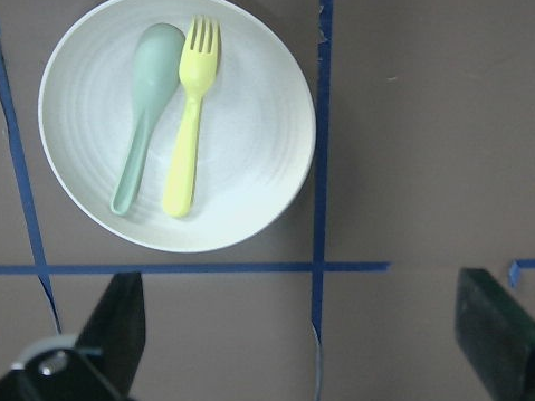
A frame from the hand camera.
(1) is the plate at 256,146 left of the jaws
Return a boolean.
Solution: True
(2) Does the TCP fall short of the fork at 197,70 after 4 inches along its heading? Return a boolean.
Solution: True
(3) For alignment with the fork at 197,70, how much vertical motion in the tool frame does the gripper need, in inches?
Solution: 2.1 up
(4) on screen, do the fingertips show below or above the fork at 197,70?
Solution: Below
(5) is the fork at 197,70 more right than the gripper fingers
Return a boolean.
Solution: False
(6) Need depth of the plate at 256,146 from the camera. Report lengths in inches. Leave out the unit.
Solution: 15.9
